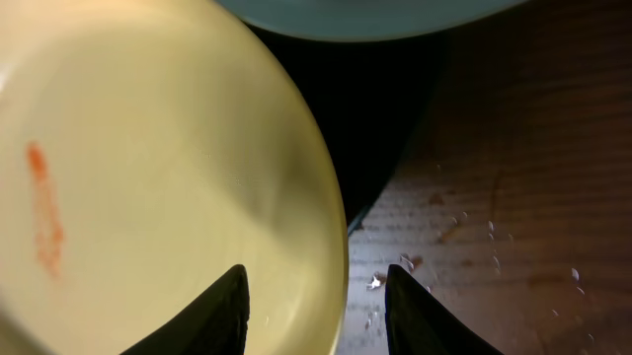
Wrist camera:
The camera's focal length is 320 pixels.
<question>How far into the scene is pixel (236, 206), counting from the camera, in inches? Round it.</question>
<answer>5 inches</answer>
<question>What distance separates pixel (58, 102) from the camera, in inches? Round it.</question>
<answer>5 inches</answer>
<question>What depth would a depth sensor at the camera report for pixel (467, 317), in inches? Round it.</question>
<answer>5 inches</answer>
